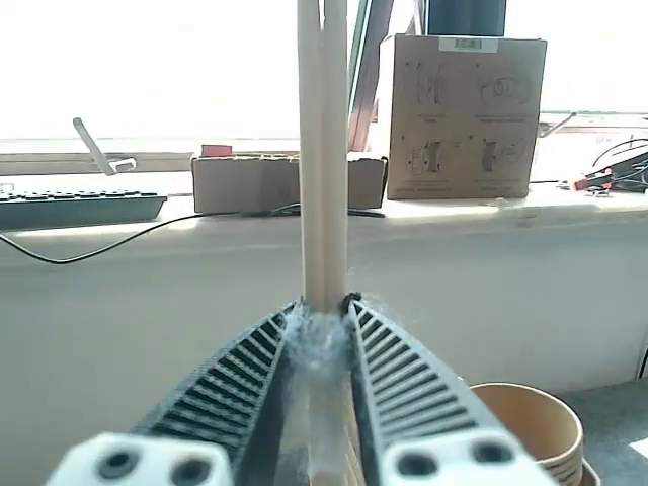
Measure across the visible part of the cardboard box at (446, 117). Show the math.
Real span: about 17.8 cm
Edge pixels: (391, 115), (538, 122)
Apparent span = sqrt((538 - 391)^2 + (122 - 115)^2) = 147 px
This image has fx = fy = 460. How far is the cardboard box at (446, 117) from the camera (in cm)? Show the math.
Depth = focal length * real span / apparent span = 460 * 17.8 / 147 = 55.7 cm
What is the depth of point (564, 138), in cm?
109.7
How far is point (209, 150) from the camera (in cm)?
43.3
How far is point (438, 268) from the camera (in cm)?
53.0
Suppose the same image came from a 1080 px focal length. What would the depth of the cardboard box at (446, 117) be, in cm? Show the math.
Depth = focal length * real span / apparent span = 1080 * 17.8 / 147 = 130.8 cm
